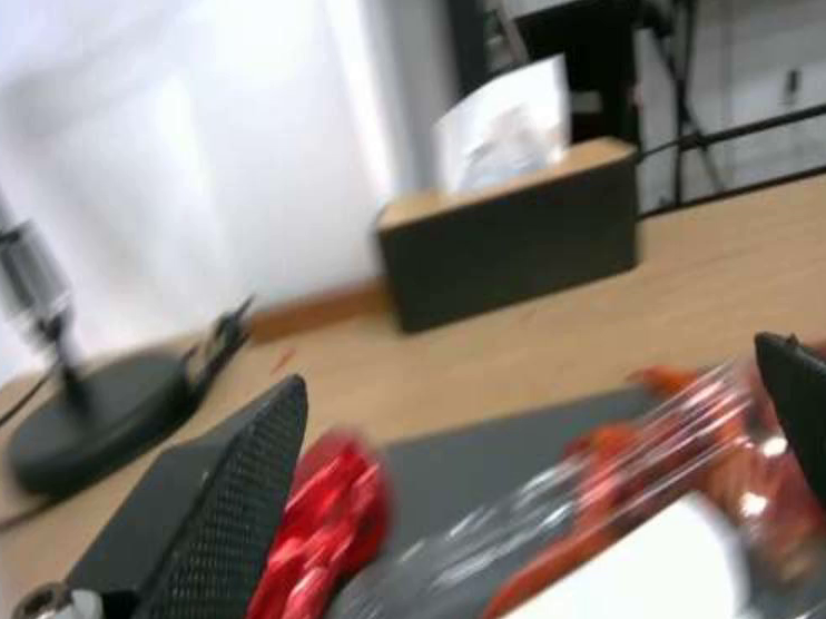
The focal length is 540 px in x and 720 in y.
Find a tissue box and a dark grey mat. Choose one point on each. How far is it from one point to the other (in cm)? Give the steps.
Tissue box: at (511, 234), depth ~ 50.3 cm
Dark grey mat: at (471, 469), depth ~ 35.8 cm
Difference in the image plane ~ 13.9 cm
Depth difference = 50.3 - 35.8 = 14.5 cm
Total distance = sqrt(difference in the image plane**2 + depth difference**2) = sqrt(13.9**2 + 14.5**2) = 20.1 cm
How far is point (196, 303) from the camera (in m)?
0.61
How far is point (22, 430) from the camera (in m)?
0.50
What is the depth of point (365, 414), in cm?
45.2
